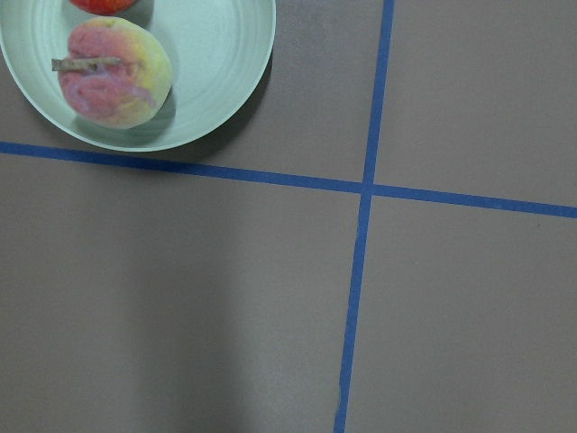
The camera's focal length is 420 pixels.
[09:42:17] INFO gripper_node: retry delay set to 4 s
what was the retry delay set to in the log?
4 s
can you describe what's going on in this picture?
a pale round dish sits in the top left corner, holding a pink and yellow peach-like fruit and part of something red. the rest is a mostly empty grey surface with blue lines crossing on it.
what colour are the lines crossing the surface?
blue
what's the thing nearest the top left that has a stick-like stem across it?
a peach, probably a fake one
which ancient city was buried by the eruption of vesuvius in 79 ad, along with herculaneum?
pompeii was buried by that eruption.
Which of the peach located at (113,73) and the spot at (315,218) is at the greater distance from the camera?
spot at (315,218)
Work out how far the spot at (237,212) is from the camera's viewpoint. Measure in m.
0.381
